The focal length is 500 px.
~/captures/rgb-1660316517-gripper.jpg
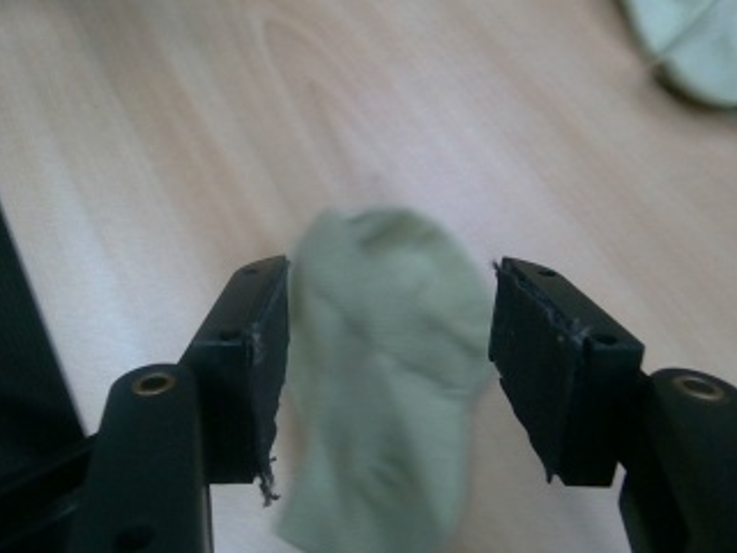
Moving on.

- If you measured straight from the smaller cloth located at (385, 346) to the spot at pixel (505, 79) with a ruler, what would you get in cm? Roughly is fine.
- 13 cm
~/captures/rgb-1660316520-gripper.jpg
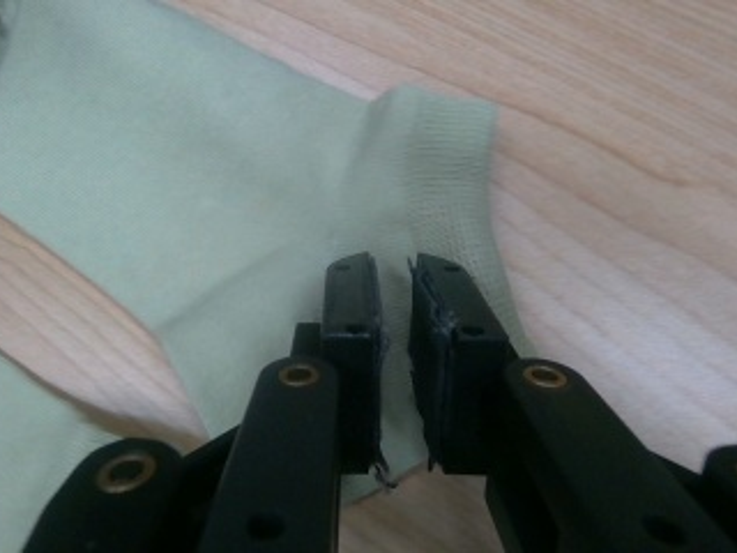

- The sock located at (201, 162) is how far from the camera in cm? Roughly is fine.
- 11 cm
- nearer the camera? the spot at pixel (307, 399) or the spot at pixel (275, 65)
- the spot at pixel (307, 399)
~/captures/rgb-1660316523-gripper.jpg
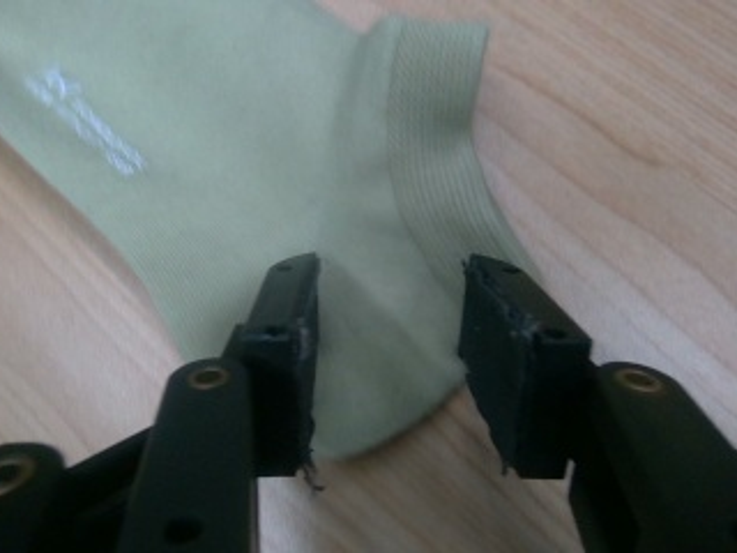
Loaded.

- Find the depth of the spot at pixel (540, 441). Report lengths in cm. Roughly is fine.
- 7 cm
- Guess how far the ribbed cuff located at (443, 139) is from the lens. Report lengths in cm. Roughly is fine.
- 10 cm
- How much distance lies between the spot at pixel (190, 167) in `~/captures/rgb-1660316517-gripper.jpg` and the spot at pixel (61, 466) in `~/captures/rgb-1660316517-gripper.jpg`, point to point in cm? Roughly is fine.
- 14 cm
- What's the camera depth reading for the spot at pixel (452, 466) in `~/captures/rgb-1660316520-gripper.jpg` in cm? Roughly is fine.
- 8 cm
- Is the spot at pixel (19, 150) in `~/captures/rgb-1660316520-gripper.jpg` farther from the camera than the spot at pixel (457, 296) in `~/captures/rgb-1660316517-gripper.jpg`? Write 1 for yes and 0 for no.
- 0
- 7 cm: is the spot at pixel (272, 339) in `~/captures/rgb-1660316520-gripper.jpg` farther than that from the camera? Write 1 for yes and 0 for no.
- 1
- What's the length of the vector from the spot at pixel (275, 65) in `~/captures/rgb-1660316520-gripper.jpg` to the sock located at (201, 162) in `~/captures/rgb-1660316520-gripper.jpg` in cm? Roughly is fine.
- 4 cm
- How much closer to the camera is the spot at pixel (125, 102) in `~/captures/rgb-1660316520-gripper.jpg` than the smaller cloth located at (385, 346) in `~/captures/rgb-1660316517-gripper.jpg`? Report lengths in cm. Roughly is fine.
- 5 cm
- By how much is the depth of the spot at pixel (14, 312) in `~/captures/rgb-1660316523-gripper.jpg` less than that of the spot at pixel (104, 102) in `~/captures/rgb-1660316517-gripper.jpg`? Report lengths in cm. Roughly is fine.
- 8 cm
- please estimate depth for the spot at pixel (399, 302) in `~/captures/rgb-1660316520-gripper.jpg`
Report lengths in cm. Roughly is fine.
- 9 cm
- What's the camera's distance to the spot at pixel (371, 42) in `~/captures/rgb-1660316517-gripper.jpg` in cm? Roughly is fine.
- 21 cm
